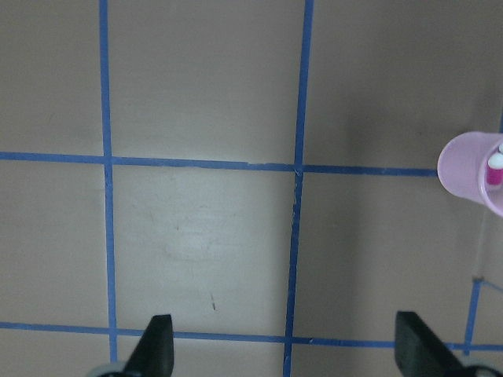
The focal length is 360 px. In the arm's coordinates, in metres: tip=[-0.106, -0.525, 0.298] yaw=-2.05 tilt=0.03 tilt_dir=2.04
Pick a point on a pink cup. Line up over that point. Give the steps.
Pink cup: at (461, 168)
Going straight down, the gripper lands at: (269, 201)
Gap right in the image ~ 0.206 m
Gap up in the image ~ 0.044 m
Image right, in the arm's axes = (cos(yaw), sin(yaw)) = (cos(-2.05), sin(-2.05)) = (-0.461, -0.887)
Image up, in the arm's axes = (-sin(yaw), cos(yaw)) = (0.887, -0.461)
Move = gap right * image right + gap up * image up = 0.206 * (-0.461, -0.887) + 0.044 * (0.887, -0.461) = (-0.056, -0.203) m
Target = tip + move = (-0.106, -0.525) + (-0.056, -0.203) = (-0.162, -0.728) m
Distance to move = sqrt((-0.056)**2 + (-0.203)**2) = 0.211 m
Already lined up (within 0.02 m)? 0.211 >= 0.02, so no
